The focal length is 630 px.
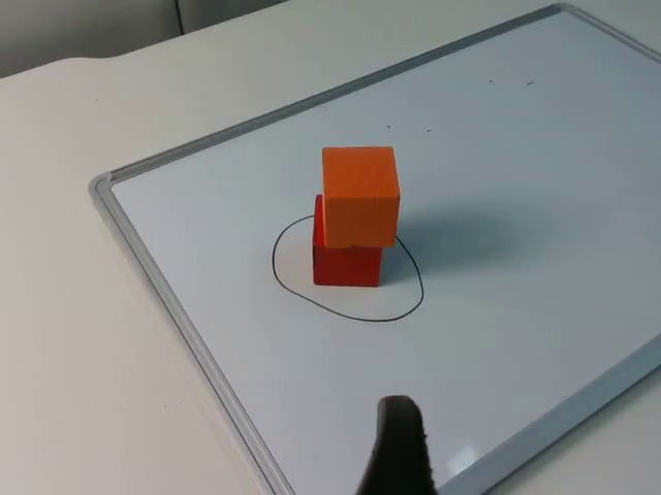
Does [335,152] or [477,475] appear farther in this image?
[335,152]

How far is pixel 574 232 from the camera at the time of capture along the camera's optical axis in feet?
1.703

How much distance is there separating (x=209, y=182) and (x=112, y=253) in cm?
10.5

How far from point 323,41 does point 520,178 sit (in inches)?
11.88

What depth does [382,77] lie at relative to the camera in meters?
0.669

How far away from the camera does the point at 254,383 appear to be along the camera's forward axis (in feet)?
1.408

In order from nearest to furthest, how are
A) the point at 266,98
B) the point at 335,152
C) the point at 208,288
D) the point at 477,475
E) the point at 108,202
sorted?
the point at 477,475 < the point at 335,152 < the point at 208,288 < the point at 108,202 < the point at 266,98

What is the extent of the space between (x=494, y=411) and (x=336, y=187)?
0.179 metres

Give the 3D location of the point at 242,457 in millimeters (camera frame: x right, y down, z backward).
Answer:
(-57, 124, -398)

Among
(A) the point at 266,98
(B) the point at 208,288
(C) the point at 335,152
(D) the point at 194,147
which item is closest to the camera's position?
(C) the point at 335,152

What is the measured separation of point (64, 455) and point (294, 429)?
14.5 centimetres

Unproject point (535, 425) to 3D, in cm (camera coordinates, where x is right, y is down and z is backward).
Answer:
(12.9, 10.7, -40.8)

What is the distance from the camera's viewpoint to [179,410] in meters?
0.420

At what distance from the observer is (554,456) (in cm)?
39.7

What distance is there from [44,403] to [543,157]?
455 millimetres

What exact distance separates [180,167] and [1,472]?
0.290 m

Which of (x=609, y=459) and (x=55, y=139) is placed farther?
(x=55, y=139)

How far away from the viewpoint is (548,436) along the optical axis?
1.326ft

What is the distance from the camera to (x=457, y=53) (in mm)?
700

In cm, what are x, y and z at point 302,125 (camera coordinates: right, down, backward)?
(-3.1, -13.0, -61.7)

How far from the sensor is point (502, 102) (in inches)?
25.09

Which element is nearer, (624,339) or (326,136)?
(624,339)

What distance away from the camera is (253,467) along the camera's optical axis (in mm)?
392
